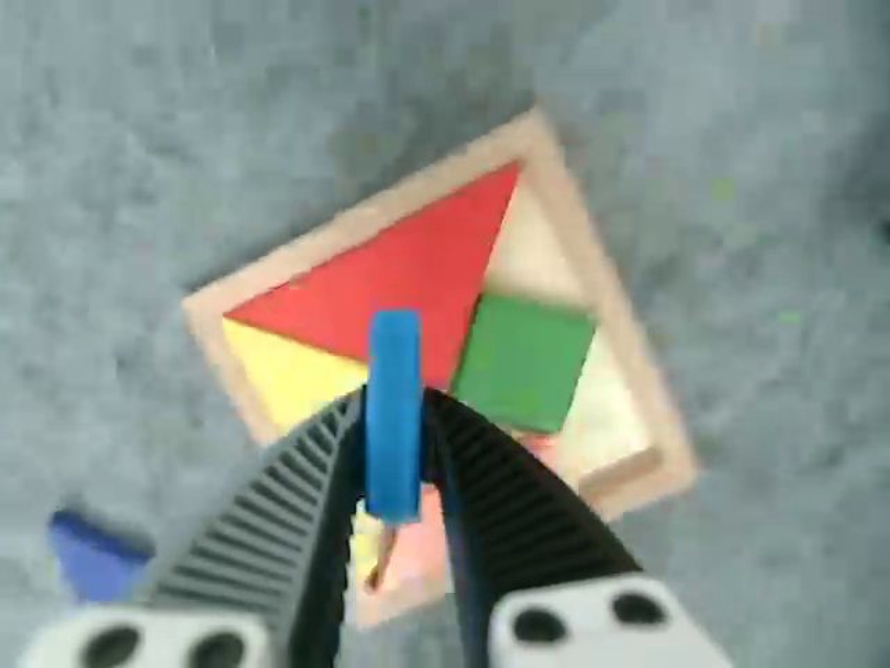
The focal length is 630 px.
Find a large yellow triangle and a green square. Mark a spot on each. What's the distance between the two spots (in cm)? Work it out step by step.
Large yellow triangle: pixel (287, 377), depth: about 18.7 cm
Green square: pixel (524, 363), depth: about 18.6 cm
Gap across the image: about 7.1 cm
Depth gap = 18.7 - 18.6 = 0.1 cm
Total distance = sqrt(gap across the image^2 + depth gap^2) = sqrt(7.1^2 + 0.1^2) = 7.1 cm
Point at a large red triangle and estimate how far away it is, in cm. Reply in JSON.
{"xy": [403, 272], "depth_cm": 17.4}
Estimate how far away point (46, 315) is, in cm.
19.6
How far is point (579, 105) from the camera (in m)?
0.17
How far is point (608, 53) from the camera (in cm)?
16.3
